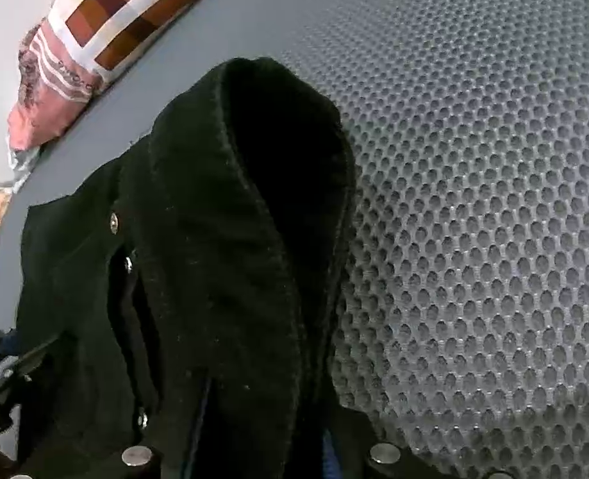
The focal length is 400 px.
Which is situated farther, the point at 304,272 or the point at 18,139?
the point at 18,139

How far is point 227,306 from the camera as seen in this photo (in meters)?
0.11

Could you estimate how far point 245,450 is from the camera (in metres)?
0.09

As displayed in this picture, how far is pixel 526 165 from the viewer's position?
114 millimetres

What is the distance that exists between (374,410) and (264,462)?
0.143ft

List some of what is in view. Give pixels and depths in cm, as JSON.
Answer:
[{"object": "mat", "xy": [548, 230], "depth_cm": 10.2}, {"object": "pants", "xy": [247, 243], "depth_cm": 10.4}]

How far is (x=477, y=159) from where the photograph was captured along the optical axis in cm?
12.6

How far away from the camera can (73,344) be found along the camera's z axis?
0.20 m

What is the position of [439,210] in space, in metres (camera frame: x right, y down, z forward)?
(0.049, -0.010, 0.128)

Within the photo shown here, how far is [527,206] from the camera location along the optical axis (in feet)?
0.36

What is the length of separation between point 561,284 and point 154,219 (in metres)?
0.12

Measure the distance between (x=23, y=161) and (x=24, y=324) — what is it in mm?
588

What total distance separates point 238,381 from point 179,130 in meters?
0.07

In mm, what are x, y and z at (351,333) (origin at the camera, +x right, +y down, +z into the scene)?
(20, 32, 131)

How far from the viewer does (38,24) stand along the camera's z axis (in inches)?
20.66

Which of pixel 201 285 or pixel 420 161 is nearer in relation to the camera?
pixel 201 285

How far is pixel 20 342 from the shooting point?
0.23m

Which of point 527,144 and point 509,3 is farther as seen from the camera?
point 509,3
